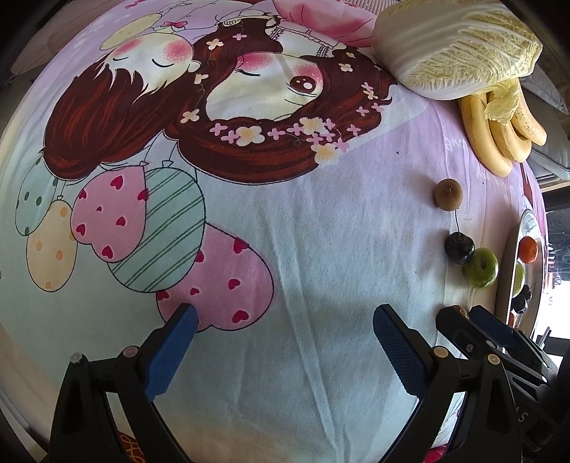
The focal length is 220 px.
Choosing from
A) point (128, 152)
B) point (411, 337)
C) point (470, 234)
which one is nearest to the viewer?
point (411, 337)

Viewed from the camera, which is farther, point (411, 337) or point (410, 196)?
point (410, 196)

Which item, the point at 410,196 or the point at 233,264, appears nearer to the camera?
the point at 233,264

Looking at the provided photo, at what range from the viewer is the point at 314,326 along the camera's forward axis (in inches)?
4.71

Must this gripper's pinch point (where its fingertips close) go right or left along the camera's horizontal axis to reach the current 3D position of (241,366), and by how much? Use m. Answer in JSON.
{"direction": "left", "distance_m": 0.025}

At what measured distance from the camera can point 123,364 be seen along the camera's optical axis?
0.179ft

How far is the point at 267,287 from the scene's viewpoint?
116 mm

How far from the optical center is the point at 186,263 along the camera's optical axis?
10.9 cm

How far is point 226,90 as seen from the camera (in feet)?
0.394

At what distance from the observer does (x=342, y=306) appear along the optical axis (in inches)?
4.87

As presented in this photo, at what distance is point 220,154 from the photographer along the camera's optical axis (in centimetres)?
11.7

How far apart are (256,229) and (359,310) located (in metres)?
0.079

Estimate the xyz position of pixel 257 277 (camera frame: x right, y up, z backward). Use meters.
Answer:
(-0.014, -0.018, -0.116)

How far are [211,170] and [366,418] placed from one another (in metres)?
0.208

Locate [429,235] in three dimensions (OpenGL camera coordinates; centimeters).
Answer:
(11.2, 0.7, -14.1)

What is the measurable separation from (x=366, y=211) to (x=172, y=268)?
0.395 ft

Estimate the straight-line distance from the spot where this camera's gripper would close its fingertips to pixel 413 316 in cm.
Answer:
9.7

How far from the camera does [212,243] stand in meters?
0.112

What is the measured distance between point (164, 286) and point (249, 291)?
0.158ft

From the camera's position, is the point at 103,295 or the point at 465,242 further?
the point at 465,242

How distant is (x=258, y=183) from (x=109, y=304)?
4.61 inches

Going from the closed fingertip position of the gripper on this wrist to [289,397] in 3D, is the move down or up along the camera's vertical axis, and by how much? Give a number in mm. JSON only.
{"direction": "down", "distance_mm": 61}

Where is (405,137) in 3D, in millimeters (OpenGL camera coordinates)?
(99, 87, -142)

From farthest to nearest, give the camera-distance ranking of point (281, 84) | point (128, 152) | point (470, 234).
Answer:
point (470, 234)
point (281, 84)
point (128, 152)

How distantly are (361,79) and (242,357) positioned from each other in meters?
0.227

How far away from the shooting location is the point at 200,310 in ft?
0.356

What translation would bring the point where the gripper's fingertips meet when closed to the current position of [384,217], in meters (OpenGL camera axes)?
(0.067, 0.053, -0.003)
